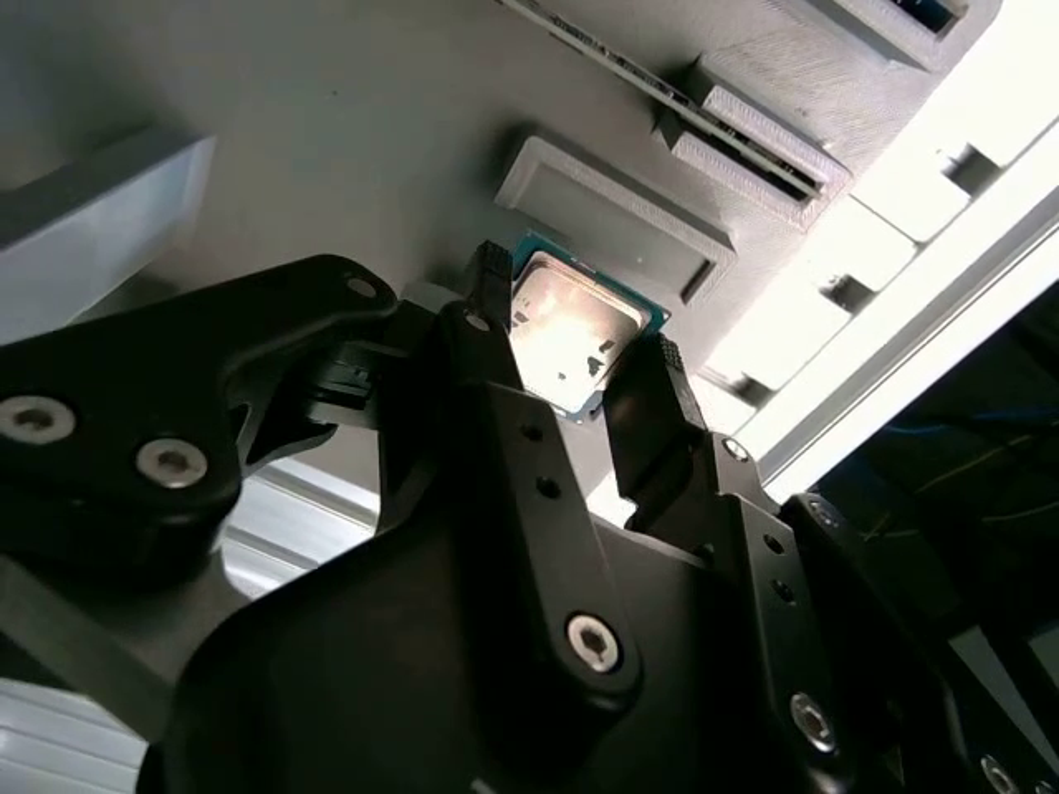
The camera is 16.2cm above the table.
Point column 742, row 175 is 2.5cm above the table.
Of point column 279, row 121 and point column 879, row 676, point column 879, row 676 is higher.
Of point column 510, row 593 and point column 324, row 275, point column 324, row 275 is lower.
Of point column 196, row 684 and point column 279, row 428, point column 196, row 684 is higher.
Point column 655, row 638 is 11.8cm above the table.
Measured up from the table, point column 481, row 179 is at 0.0cm.
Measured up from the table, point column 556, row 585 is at 12.0cm.
